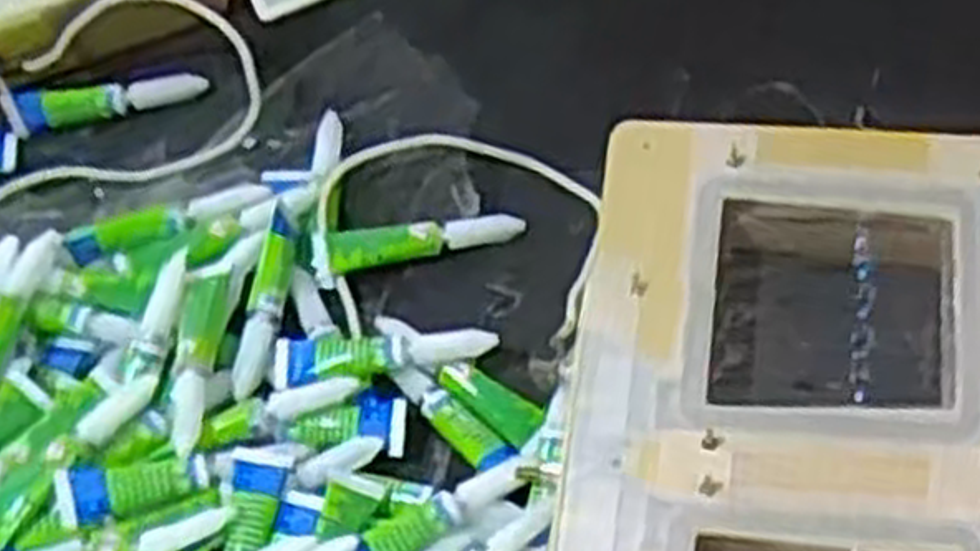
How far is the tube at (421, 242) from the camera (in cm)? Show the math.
Opposite edges: (324, 253), (522, 233)
Physical size ≈ 8.0 cm
Size in the image = √((522 - 324)² + (253 - 233)²) = 199 px
Focal length ≈ 1320 px
Depth = focal length · physical size / size in the image = 1320 · 8.0 / 199 = 53.1 cm
